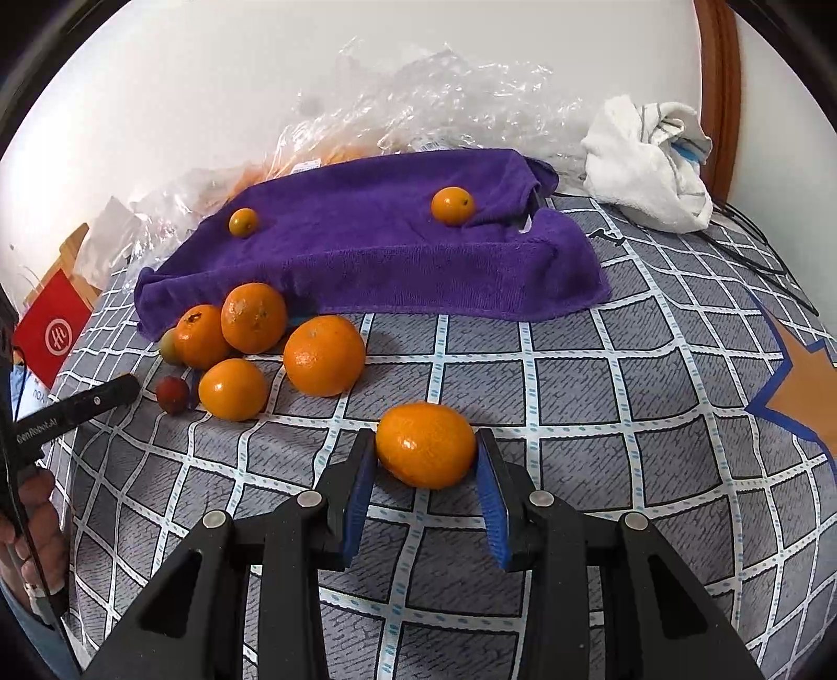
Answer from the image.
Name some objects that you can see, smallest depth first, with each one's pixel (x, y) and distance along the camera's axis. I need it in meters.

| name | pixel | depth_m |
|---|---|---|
| small red fruit | [172, 393] | 0.146 |
| green fruit | [167, 350] | 0.170 |
| white cloth | [644, 161] | 0.179 |
| purple towel | [361, 235] | 0.242 |
| clear plastic bag | [441, 100] | 0.321 |

